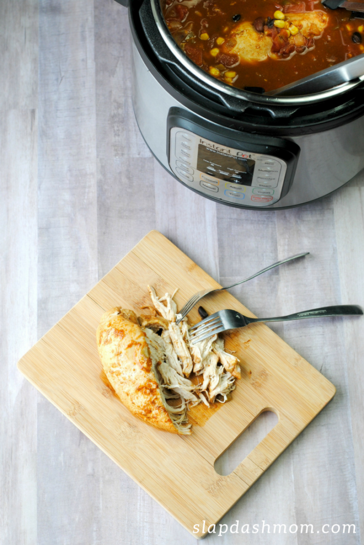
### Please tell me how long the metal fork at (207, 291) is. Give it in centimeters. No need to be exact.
approx. 17 cm

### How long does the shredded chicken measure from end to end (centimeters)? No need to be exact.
approx. 15 cm

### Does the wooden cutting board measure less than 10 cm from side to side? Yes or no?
no

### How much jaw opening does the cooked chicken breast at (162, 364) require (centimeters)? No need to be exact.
approx. 12 cm

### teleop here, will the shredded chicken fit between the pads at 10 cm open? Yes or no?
yes

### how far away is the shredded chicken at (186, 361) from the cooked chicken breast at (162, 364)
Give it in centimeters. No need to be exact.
approx. 3 cm

